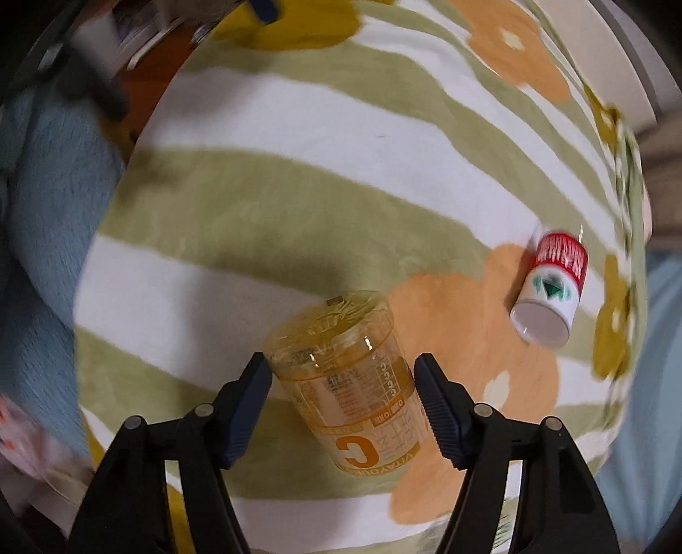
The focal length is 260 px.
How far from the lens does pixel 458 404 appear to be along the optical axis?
7.8cm

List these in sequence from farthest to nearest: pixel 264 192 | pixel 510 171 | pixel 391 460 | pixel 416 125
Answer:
pixel 510 171
pixel 416 125
pixel 264 192
pixel 391 460

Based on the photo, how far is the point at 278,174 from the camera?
0.13 m

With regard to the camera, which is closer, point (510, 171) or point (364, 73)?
point (364, 73)

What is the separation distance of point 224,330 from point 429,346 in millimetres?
121

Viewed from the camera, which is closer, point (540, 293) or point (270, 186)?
point (270, 186)

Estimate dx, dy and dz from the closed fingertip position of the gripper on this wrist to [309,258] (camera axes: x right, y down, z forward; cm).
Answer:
(-1.8, -5.4, 0.8)

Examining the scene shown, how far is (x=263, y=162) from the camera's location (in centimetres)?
13.0

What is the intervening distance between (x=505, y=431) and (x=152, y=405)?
16.4cm

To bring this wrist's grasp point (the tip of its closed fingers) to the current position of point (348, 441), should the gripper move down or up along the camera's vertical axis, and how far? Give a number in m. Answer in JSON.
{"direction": "down", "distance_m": 0.029}

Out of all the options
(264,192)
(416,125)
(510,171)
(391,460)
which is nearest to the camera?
(391,460)

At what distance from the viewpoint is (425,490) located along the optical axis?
0.16 m

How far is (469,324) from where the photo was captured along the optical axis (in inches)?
6.67

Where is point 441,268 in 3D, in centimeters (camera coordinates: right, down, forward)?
(6.5, -1.5, 16.2)

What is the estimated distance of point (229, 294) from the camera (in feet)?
0.41

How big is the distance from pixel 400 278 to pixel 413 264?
0.52 inches

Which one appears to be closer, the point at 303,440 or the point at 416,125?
the point at 303,440

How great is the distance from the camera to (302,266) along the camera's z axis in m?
0.14

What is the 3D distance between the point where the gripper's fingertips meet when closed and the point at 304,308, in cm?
3.5

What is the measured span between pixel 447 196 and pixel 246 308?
14.8 cm

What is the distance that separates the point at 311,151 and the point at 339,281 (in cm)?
7.7

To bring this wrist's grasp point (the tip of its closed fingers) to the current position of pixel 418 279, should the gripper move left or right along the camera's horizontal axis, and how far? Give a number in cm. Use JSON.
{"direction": "right", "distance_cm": 4.6}

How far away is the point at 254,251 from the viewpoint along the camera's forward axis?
0.424 feet

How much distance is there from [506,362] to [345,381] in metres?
0.17

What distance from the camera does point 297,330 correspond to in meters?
0.11

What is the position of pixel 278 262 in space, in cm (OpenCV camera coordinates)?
(-3.2, -1.4, 13.3)

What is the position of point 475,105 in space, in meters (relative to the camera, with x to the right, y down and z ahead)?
(0.131, -0.181, 0.185)
